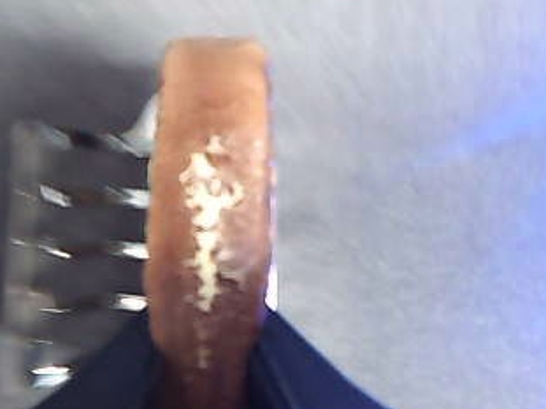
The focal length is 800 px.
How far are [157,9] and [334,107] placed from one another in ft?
0.24

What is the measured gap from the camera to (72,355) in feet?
0.97

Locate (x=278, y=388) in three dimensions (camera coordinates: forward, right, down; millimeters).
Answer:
(98, 1, 22)

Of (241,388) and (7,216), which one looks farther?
(7,216)

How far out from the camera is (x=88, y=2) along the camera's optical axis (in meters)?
0.29

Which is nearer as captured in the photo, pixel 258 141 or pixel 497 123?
pixel 258 141

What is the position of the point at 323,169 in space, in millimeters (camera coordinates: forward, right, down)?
(288, 18, -13)

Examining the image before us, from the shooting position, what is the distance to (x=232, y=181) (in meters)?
0.10

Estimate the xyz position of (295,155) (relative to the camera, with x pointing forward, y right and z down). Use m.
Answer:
(0.288, 0.008, -0.018)

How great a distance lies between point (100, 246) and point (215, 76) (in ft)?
0.65

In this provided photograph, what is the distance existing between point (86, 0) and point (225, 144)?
0.686 feet

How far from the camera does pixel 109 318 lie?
0.966 ft

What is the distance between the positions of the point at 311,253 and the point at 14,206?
112 millimetres

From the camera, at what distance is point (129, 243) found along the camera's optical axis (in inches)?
11.54

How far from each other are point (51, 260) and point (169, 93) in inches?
8.03

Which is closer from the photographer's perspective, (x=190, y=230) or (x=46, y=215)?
(x=190, y=230)

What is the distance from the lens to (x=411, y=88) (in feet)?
0.93

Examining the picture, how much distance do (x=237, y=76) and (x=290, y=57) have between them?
184 mm

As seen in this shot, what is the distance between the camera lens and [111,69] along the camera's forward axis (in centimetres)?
29.0

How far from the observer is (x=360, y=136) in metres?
0.29

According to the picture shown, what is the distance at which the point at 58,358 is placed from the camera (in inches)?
11.66
